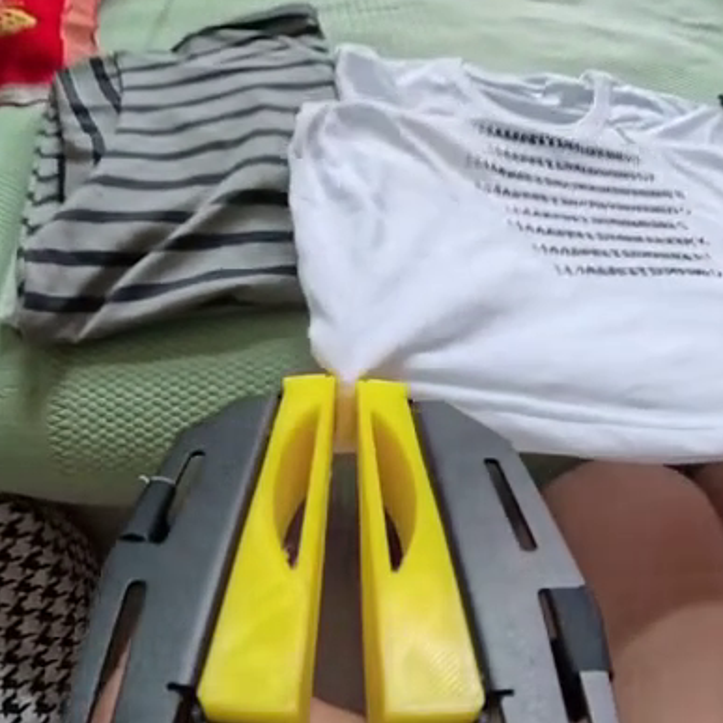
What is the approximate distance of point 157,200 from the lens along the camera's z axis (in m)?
0.383

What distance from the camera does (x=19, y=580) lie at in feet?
1.369

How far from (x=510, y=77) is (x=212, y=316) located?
17.86 inches

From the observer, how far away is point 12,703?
14.32 inches

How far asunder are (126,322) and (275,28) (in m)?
0.378

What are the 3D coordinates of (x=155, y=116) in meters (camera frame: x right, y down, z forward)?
(-0.183, -0.225, 0.430)

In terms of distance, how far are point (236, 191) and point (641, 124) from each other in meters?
0.489

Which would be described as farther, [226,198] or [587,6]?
[587,6]

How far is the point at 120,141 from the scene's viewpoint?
40.0 centimetres

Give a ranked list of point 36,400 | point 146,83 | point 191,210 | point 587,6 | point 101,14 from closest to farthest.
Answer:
1. point 36,400
2. point 191,210
3. point 146,83
4. point 101,14
5. point 587,6

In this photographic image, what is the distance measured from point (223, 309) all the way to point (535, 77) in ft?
1.550

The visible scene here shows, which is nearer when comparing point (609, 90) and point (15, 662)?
point (15, 662)

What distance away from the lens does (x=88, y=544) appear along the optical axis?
0.574 metres

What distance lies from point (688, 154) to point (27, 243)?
2.167 feet

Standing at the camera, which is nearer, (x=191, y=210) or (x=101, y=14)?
(x=191, y=210)

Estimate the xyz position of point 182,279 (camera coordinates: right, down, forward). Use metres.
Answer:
(-0.127, -0.060, 0.362)

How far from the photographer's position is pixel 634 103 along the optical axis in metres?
0.580

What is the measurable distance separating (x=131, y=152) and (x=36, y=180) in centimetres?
8.9

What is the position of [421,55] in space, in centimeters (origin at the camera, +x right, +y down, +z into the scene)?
(7.2, -36.7, 57.4)

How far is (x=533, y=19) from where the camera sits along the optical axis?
0.683 m

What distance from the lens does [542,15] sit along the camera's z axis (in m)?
0.699

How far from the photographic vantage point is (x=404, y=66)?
54.1cm

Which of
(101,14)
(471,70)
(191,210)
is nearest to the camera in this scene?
(191,210)
